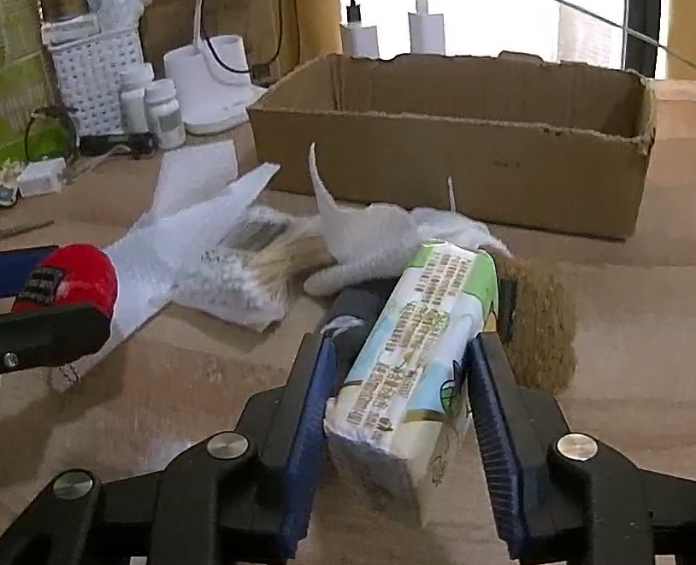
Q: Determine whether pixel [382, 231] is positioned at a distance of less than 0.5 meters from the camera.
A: yep
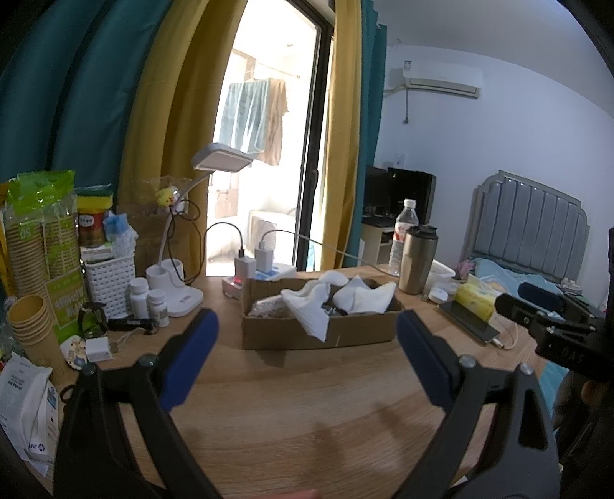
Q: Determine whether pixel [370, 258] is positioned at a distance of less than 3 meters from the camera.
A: yep
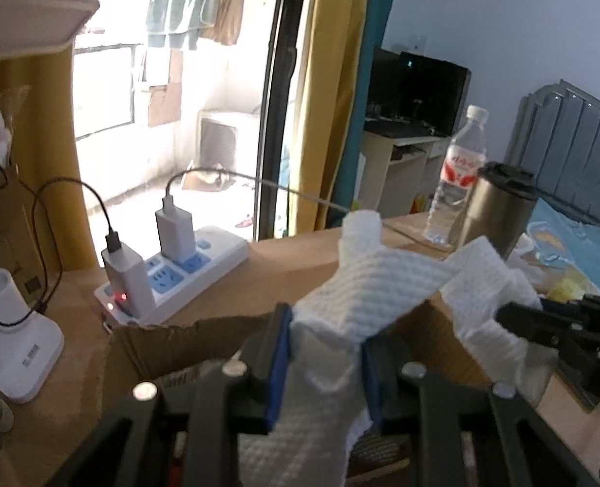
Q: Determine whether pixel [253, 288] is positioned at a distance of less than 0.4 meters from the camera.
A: yep
